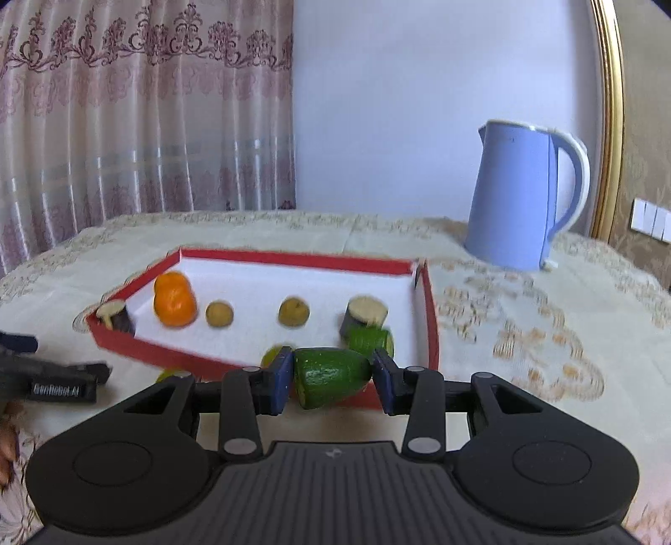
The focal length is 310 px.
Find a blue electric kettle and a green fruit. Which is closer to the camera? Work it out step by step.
Blue electric kettle: pixel (513, 226), depth ≈ 41.3 cm
Green fruit: pixel (327, 375), depth ≈ 12.2 cm
Comparison: 12.2 < 41.3
Answer: green fruit
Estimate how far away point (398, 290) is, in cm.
35.1
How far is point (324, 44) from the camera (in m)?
1.035
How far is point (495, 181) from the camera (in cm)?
41.7
